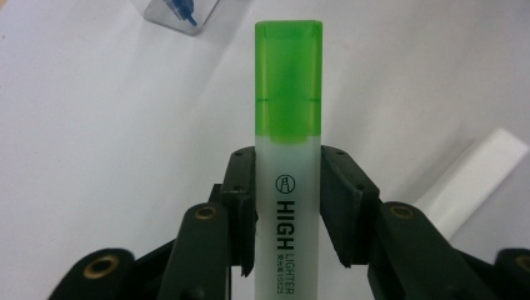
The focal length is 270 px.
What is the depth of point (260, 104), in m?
0.080
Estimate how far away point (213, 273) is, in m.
0.050
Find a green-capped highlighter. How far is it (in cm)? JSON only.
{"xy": [288, 39], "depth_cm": 7.7}
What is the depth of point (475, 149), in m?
0.144
